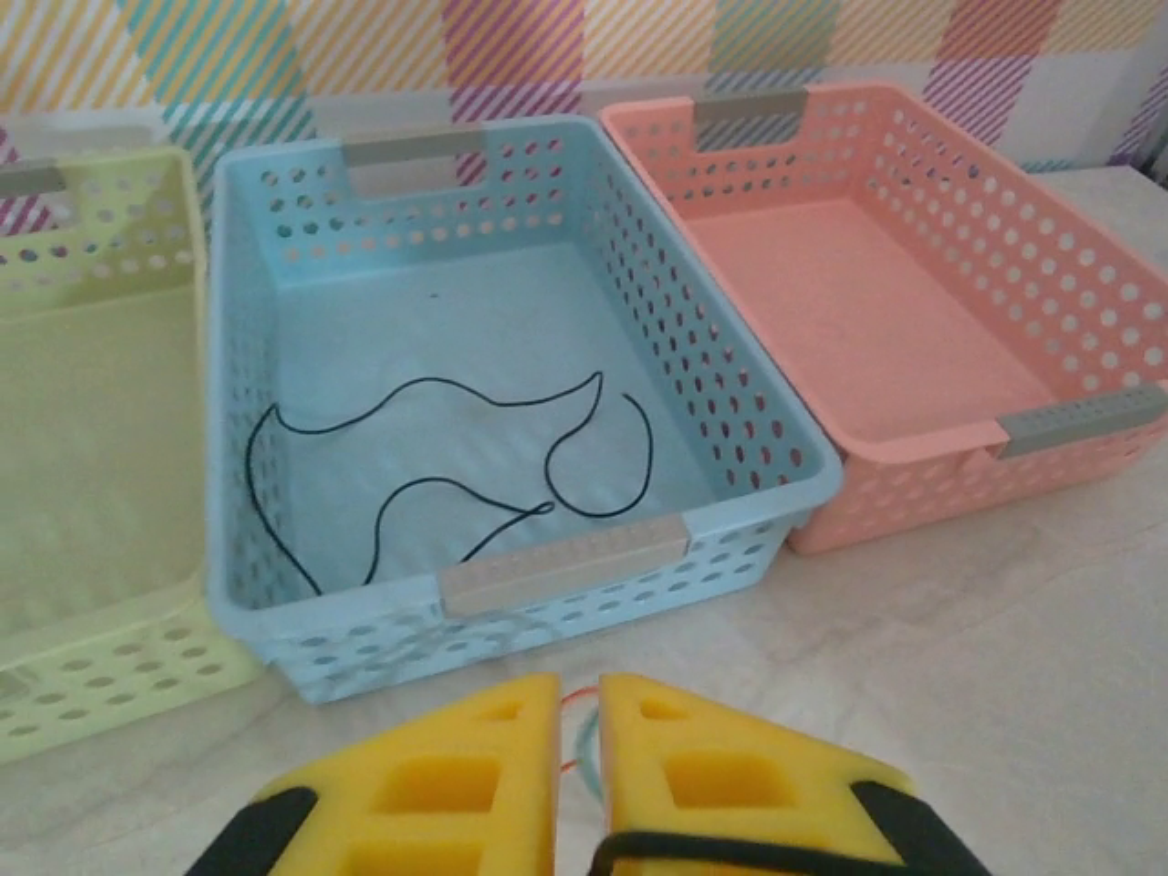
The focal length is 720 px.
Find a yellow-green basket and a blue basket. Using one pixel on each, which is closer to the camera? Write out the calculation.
Yellow-green basket: at (112, 643), depth ~ 21.5 cm
Blue basket: at (541, 274), depth ~ 44.8 cm
Depths: 21.5 < 44.8
Answer: yellow-green basket
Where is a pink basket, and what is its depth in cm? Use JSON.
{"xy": [968, 333], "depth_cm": 42.5}
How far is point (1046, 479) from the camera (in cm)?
33.1
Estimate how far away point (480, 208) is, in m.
0.44
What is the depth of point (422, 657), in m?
0.26
